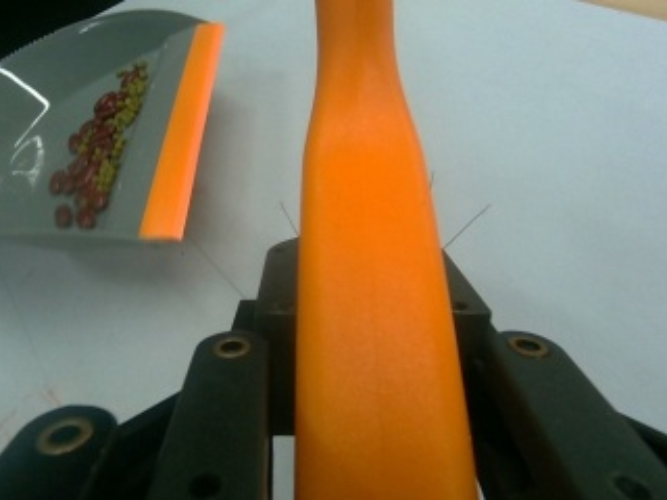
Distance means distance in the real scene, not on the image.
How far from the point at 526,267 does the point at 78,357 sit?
206mm

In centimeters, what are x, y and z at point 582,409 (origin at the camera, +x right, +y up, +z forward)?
(3.2, -2.1, 6.0)

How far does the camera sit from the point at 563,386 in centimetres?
6.4

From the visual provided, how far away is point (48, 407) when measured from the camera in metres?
0.191

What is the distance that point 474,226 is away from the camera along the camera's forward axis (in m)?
0.216

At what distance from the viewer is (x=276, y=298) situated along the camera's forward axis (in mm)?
86

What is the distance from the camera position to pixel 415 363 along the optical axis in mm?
68

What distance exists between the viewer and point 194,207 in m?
0.252

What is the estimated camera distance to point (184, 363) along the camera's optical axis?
0.195 m

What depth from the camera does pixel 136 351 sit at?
202mm

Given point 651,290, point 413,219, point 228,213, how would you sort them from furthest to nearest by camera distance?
point 228,213
point 651,290
point 413,219

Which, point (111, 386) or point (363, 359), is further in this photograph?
point (111, 386)

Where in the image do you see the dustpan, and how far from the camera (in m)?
[5, 157], 0.256 m

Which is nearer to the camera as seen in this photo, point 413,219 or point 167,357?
point 413,219

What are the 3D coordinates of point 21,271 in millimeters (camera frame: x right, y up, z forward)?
(-174, -12, 243)

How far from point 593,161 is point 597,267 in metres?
0.065

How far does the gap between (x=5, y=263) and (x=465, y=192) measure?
25.6cm

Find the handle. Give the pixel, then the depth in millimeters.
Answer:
(372, 259), 76 millimeters

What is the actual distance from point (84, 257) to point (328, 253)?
214mm
